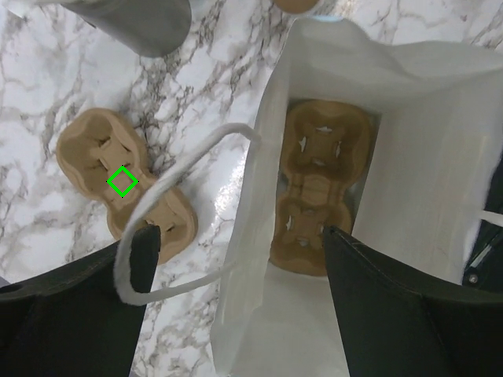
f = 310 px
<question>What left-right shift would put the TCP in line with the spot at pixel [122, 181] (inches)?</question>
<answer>6.4in to the left.</answer>
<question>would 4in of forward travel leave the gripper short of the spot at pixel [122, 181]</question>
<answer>Yes.</answer>
